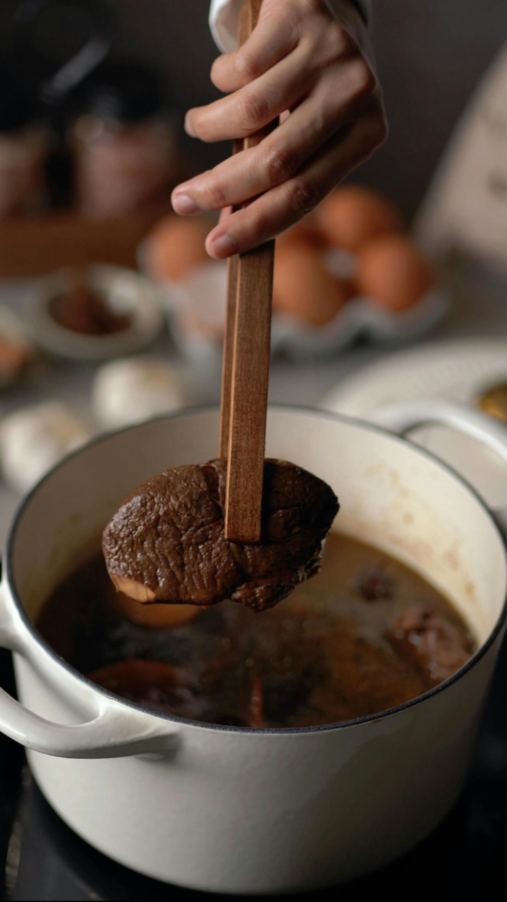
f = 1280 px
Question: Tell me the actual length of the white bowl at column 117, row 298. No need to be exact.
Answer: 9 cm.

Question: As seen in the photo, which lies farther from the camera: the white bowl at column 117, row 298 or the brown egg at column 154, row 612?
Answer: The white bowl.

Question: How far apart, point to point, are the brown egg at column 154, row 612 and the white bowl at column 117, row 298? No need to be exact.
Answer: 42 cm.

